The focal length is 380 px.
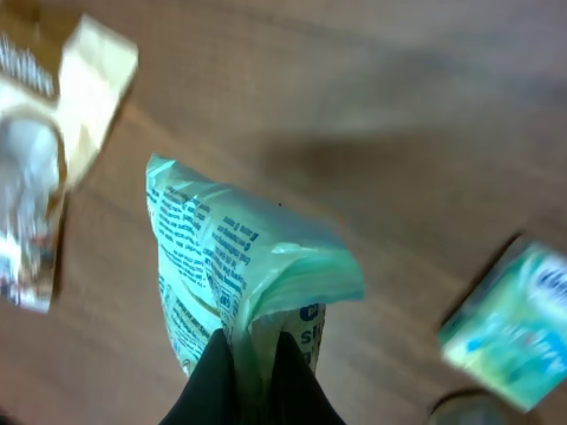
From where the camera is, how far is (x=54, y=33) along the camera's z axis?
238 mm

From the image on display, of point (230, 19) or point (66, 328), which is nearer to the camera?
point (230, 19)

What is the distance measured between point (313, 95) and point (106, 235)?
0.187m

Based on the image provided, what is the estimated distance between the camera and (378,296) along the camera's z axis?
23.6cm

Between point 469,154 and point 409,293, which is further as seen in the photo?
point 409,293

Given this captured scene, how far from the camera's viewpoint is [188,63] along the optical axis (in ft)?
0.765

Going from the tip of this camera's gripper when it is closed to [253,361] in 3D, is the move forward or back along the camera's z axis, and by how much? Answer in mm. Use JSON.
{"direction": "back", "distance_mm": 19}

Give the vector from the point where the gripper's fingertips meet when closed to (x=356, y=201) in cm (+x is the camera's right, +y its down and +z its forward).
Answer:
(4.7, -4.1, 13.0)

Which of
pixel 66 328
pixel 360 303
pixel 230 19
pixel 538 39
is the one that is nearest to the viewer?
pixel 538 39

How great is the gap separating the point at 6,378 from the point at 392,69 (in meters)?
0.449

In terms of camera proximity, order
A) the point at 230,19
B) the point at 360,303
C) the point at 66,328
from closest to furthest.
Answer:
the point at 230,19 < the point at 360,303 < the point at 66,328

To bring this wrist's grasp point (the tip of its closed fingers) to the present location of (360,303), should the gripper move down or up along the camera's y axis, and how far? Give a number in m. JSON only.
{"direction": "down", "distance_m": 0.022}

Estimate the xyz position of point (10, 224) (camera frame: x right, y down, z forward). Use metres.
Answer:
(-0.200, 0.009, 0.270)

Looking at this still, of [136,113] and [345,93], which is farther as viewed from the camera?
[136,113]

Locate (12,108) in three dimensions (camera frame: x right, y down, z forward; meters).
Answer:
(-0.194, -0.075, 0.263)

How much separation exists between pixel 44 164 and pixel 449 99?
0.852 feet

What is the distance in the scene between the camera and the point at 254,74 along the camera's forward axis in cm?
22.3

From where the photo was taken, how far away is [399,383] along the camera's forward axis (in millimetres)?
246

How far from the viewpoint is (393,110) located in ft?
0.678

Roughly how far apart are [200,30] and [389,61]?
11.2 centimetres

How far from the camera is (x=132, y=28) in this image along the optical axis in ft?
0.780

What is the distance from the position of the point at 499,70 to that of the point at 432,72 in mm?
30

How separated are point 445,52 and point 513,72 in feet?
0.107

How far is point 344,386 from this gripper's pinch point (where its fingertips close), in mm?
189

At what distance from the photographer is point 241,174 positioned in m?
0.241

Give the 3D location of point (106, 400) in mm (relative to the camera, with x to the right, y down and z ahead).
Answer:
(-158, 169, 334)

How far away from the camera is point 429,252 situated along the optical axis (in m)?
0.220
